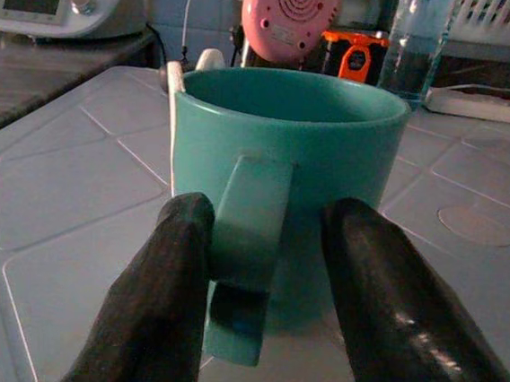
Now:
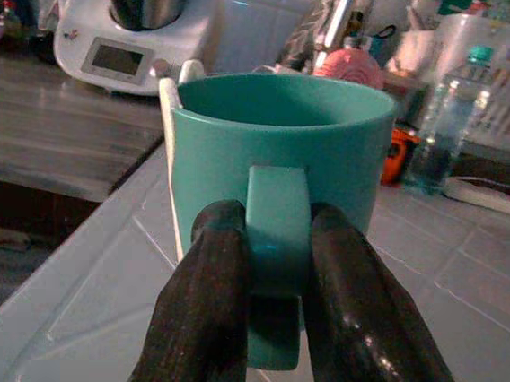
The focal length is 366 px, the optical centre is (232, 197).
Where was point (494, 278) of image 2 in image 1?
[468, 199]
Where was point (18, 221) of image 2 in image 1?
out of view
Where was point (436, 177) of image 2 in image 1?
[415, 89]
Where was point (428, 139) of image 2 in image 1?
[402, 42]
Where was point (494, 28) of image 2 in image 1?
out of view
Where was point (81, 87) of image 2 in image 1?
[0, 38]
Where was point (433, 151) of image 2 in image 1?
[409, 58]
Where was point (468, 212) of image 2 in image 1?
[453, 126]
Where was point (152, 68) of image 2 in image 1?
[72, 3]
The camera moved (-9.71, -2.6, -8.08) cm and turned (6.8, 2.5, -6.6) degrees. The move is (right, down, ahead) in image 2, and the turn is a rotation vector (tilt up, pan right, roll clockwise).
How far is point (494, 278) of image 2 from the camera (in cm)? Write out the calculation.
Match in image 1: (468, 199)
Lens distortion: small
Without the rotation = (468, 199) rotated by (-6.8, -2.5, 6.6) degrees = (444, 268)
Shift in x = 444 - 494 = -50 px
Pixels from centre = 444 - 232 = 212 px
Depth = (focal length × move right - pixels from centre × move ahead) / shift = (366 × (-9.71) - 212 × (-8.08)) / (-50) = (-3553.86 - (-1712.96)) / (-50) = -1840.9 / (-50) = 36.8 cm
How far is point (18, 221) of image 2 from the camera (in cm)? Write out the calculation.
Match in image 1: out of view, so can't triangulate
Depth by eye ≈ 39.3 cm
